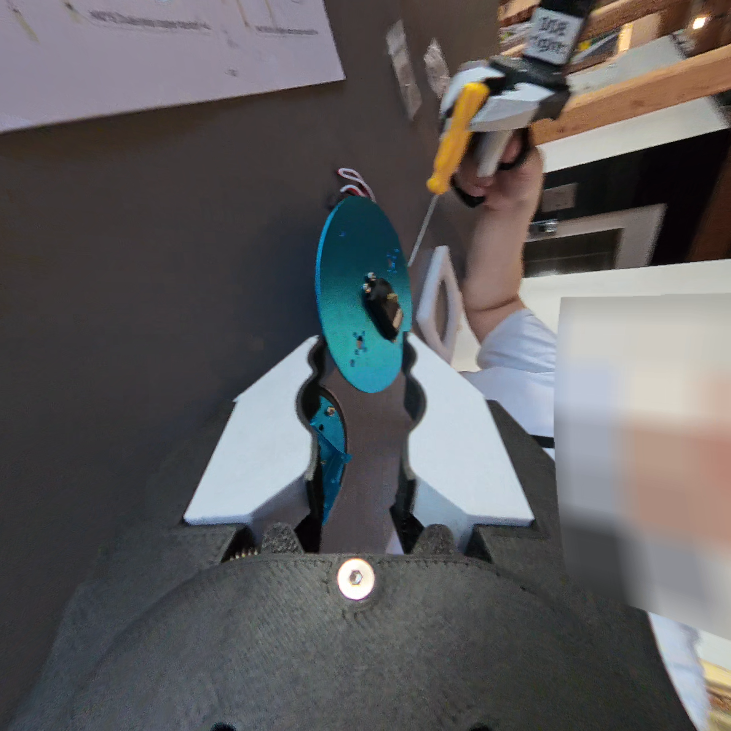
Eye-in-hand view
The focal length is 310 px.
With the dark table near 138,276 as zero, what's the depth of the spot at pixel 606,225? Spell it out.
Four thousand five hundred thirty-eight millimetres
Out of the teal metal disc near 356,292 and the screwdriver near 455,134, which one is the farther away?
The screwdriver
Tell me whether the spot at pixel 543,346 is closer to the camera than the spot at pixel 408,405.
Nope
Estimate the distance from the camera to the spot at pixel 456,682. Spell it out.
Forty millimetres
What's the extra depth of the spot at pixel 454,17 beyond the spot at pixel 29,483? Spell it out.
Three hundred twenty millimetres
Please tell me the depth of the spot at pixel 377,492 as seen from the camera. Spell it out.
Two hundred eighty millimetres
If you measured straight from the teal metal disc near 356,292 to the screwdriver near 455,134 with a ruler, what would you get? Spell it out.
One hundred forty-nine millimetres
